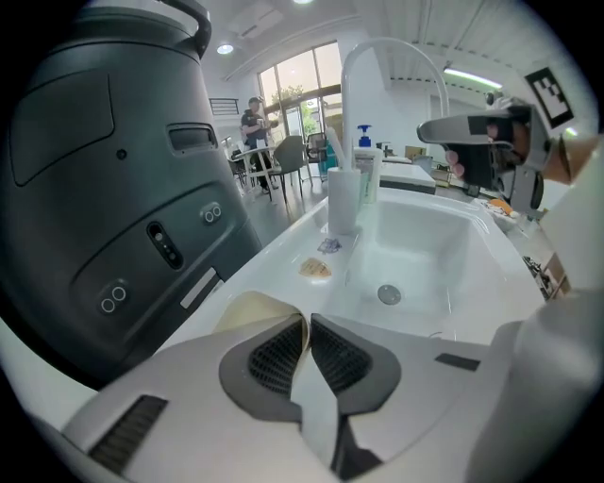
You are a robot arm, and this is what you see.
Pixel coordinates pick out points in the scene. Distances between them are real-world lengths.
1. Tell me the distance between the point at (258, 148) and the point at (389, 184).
It comes to 155.0 cm.
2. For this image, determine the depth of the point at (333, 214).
Roughly 25.1 cm from the viewpoint.
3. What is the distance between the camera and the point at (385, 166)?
Approximately 94.7 cm.
